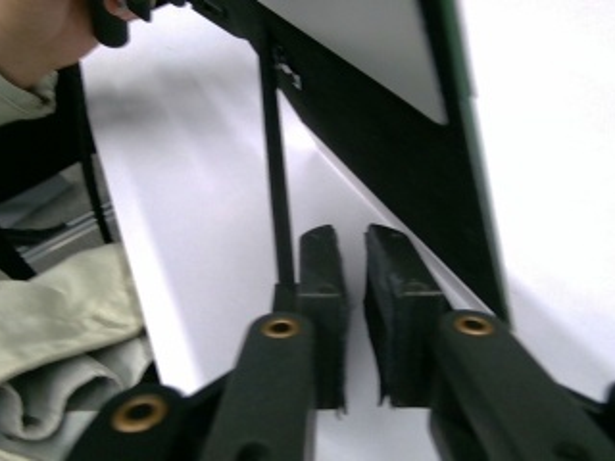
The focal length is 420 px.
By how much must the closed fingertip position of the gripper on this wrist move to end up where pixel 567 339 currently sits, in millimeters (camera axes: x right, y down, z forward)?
(90, 36, 47)

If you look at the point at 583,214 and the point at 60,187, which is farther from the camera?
the point at 60,187

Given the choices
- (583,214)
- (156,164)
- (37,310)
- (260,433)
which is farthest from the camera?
(156,164)

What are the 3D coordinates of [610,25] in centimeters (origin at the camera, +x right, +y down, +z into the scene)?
(19.7, -13.3, 26.7)

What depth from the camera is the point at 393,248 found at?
9.1 centimetres

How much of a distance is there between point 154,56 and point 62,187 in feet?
3.600

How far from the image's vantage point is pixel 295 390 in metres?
0.056

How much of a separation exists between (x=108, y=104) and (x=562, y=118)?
346 mm

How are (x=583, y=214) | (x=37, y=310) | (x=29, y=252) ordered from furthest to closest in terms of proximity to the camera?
1. (x=29, y=252)
2. (x=37, y=310)
3. (x=583, y=214)

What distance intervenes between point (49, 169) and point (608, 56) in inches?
50.75

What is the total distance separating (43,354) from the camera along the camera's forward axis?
216 millimetres

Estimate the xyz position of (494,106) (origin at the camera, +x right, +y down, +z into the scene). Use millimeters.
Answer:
(112, -74, 247)

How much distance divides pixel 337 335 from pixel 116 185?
0.858 ft

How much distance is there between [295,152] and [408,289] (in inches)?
7.91

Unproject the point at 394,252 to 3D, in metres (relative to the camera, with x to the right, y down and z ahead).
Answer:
(0.019, 0.005, 0.089)

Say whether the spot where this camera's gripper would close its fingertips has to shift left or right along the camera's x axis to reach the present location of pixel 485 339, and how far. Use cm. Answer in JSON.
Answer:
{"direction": "right", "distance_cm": 1.7}

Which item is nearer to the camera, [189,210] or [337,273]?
[337,273]

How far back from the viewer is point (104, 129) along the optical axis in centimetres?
34.1

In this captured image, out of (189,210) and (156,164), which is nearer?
(189,210)

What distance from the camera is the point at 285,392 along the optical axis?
0.056 meters

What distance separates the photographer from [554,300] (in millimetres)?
170

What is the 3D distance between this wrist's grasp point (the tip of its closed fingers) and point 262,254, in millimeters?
116

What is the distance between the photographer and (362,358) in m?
0.176

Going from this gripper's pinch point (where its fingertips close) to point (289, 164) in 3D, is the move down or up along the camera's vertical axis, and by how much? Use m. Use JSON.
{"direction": "up", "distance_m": 0.047}

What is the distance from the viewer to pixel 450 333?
0.067 meters

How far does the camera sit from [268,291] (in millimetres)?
208

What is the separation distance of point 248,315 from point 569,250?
14.9 cm
